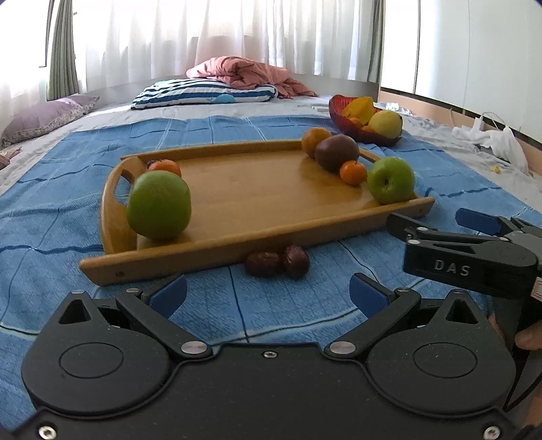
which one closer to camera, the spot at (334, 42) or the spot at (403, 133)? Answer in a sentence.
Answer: The nearer to the camera, of the spot at (334, 42) and the spot at (403, 133), is the spot at (403, 133).
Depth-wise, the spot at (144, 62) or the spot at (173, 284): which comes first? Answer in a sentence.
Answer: Between the spot at (144, 62) and the spot at (173, 284), the one closer to the camera is the spot at (173, 284).
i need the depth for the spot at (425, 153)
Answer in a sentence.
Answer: The depth of the spot at (425, 153) is 533 mm.
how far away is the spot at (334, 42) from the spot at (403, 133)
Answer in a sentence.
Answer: The vector from the spot at (403, 133) to the spot at (334, 42) has a length of 1326 mm.
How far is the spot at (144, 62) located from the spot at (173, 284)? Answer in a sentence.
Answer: The distance separating the spot at (144, 62) and the spot at (173, 284) is roughly 1752 mm.
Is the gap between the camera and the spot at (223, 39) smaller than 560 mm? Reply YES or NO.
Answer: NO
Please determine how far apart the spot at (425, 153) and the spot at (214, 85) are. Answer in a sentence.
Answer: The spot at (425, 153) and the spot at (214, 85) sit about 965 mm from each other.
